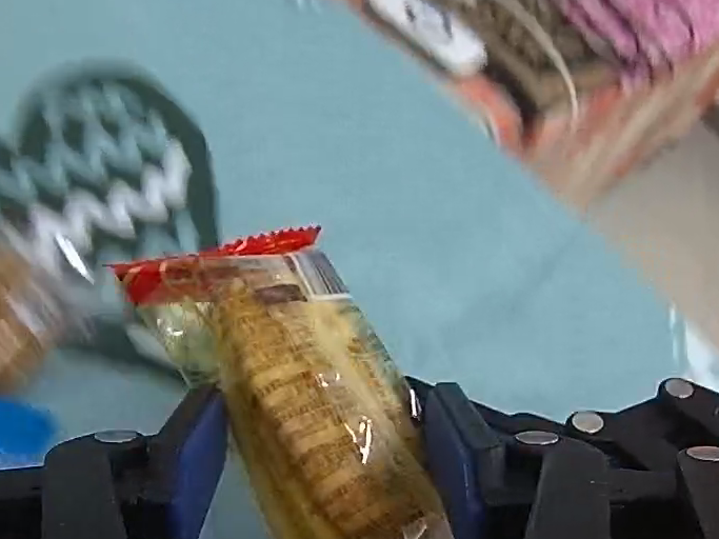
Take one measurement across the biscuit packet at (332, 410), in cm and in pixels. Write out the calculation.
True size: about 3.4 cm
Endpoints: (242, 464), (399, 372)
Size in the image = sqrt((399 - 242)^2 + (464 - 372)^2) = 182 px
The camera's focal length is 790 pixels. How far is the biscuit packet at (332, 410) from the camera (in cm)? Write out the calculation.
Depth = focal length * true size / size in the image = 790 * 3.4 / 182 = 14.8 cm
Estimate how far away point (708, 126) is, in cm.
233.5
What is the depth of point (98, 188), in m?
0.26
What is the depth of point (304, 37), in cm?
37.5
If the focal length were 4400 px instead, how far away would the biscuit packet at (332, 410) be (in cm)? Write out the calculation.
Depth = focal length * true size / size in the image = 4400 * 3.4 / 182 = 82.2 cm
